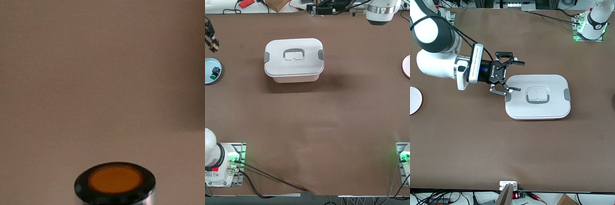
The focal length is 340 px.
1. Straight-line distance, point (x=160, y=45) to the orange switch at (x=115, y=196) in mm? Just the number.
306
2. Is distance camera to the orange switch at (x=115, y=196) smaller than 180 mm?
Yes
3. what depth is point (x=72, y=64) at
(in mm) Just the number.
402
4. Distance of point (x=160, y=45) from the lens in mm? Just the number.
417
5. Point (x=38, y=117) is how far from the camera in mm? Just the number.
429
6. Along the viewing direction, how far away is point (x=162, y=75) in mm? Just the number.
442
